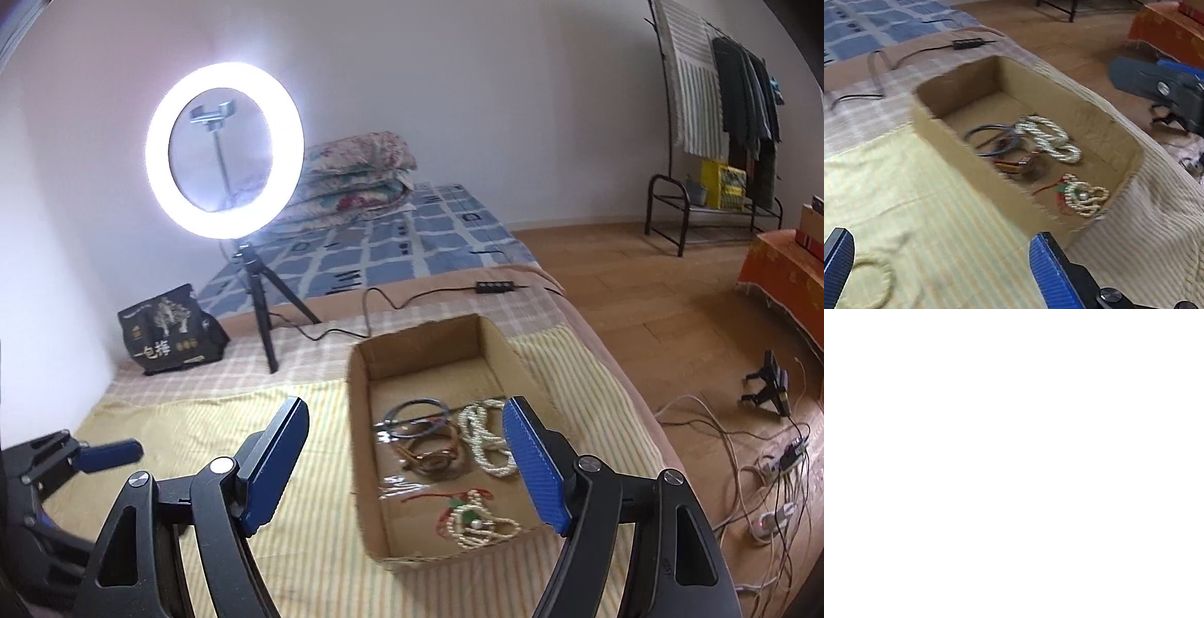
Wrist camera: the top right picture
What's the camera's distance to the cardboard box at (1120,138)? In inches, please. I'd estimate 14.2in.
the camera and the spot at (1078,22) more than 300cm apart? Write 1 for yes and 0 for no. 0
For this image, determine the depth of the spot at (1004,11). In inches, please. Roughly 68.1in.
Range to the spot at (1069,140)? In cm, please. That's 40.3cm.
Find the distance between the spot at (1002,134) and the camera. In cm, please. The camera is 39.3cm from the spot at (1002,134).
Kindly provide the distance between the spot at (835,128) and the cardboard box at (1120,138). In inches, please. Close to 15.3in.
